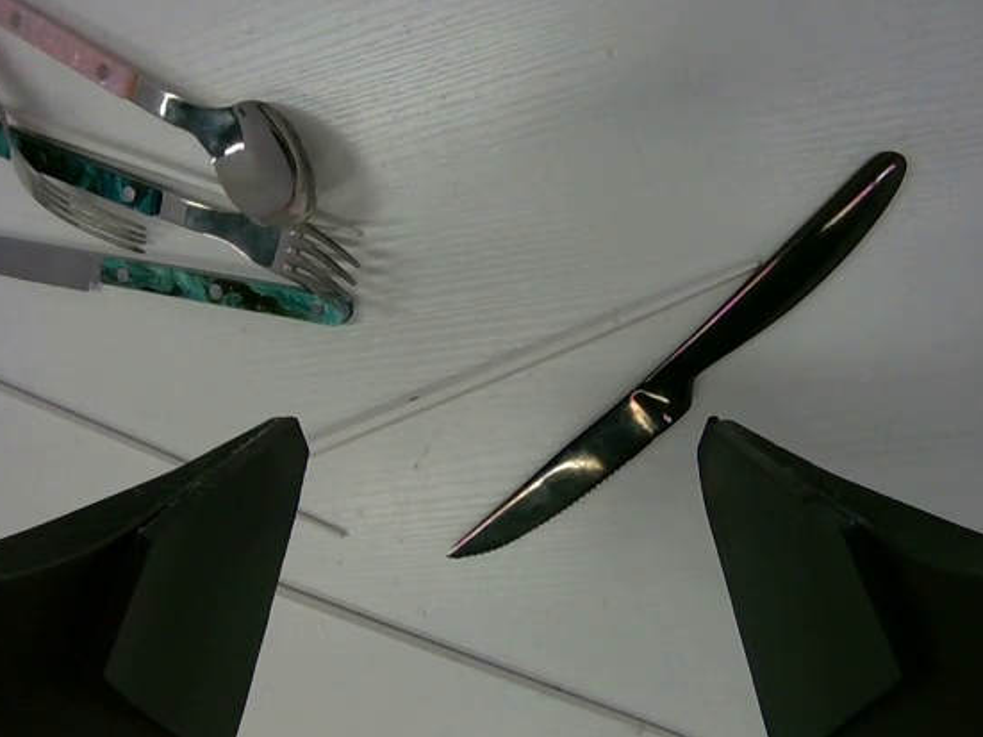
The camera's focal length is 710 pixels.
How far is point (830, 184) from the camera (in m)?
0.22
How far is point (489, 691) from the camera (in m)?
0.30
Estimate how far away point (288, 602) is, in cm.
32.2
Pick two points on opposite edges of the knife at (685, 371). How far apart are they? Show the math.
Real size ≈ 19.8 cm
Endpoints: (495, 548), (905, 169)
Size in the image = sqrt((905 - 495)^2 + (548 - 169)^2) = 558 px
